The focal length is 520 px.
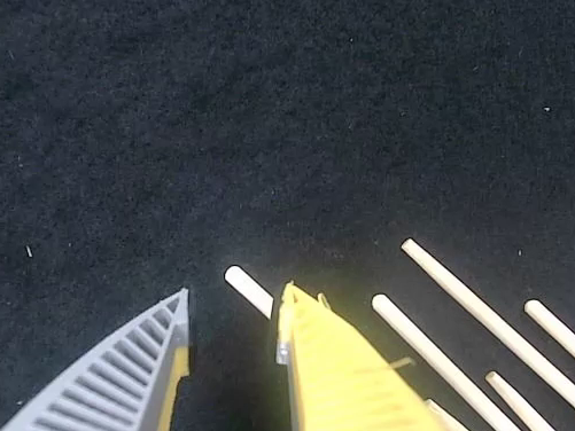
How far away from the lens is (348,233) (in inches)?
7.02

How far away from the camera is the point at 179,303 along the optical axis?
0.416ft

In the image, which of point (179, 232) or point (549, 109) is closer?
point (179, 232)

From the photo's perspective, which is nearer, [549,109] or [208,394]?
[208,394]

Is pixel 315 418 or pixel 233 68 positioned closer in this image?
pixel 315 418

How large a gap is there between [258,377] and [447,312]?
67 millimetres

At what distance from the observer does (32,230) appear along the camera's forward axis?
6.12 inches

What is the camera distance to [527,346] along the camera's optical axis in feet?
0.587

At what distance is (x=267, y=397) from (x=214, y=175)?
7.3 centimetres

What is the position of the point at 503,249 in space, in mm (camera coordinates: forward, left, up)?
(190, -76, -12)

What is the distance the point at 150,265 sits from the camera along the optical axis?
0.528 feet

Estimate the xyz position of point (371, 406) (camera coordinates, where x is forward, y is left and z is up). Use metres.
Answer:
(0.095, -0.015, -0.035)

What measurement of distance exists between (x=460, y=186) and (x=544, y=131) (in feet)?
0.143

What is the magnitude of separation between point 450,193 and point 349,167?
3.8 cm

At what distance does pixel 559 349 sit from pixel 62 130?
0.182 meters

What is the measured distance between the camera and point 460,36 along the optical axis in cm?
21.0

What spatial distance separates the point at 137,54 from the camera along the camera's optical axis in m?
0.178

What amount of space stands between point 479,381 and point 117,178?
0.443 feet

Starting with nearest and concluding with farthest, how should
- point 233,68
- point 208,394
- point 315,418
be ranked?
point 315,418
point 208,394
point 233,68

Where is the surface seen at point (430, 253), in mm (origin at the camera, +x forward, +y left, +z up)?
(183, -49, -13)

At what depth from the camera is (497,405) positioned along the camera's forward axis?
0.174 m

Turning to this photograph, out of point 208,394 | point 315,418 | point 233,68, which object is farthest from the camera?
point 233,68

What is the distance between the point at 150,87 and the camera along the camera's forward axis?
0.577ft
